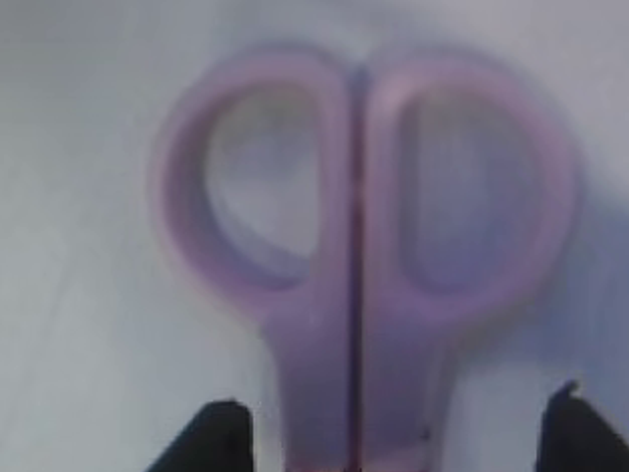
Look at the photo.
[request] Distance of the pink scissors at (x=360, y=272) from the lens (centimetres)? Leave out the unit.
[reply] 13.0
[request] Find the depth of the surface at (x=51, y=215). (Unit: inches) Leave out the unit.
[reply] 5.2
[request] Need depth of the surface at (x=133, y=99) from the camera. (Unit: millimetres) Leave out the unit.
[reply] 128
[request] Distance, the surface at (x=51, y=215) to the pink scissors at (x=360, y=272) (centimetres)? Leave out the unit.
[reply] 4.2
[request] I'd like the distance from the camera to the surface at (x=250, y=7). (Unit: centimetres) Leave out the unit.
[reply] 12.4
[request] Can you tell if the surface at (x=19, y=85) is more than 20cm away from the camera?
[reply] No
